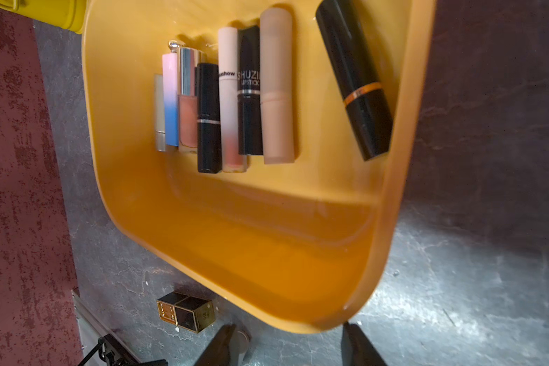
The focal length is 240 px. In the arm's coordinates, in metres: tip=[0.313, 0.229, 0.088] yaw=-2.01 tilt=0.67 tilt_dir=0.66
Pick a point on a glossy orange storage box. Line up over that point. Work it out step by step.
Glossy orange storage box: at (283, 284)
Where the gripper would land: (302, 324)
Error right in the picture ≈ -0.027 m
Error up in the picture ≈ -0.001 m
Picture right, in the arm's axes = (cos(yaw), sin(yaw)) = (cos(-2.01), sin(-2.01)) = (-0.425, -0.905)
Picture up, in the arm's axes = (-sin(yaw), cos(yaw)) = (0.905, -0.425)
Move = error right × picture right + error up × picture up = -0.027 × (-0.425, -0.905) + (-0.001) × (0.905, -0.425) = (0.011, 0.025) m
Target = tip + move = (0.313, 0.229) + (0.011, 0.025) = (0.324, 0.254) m
Length of the move = √(0.011² + 0.025²) = 0.027 m
Lined up to begin with (within 0.02 m)? 0.027 ≥ 0.02, so no
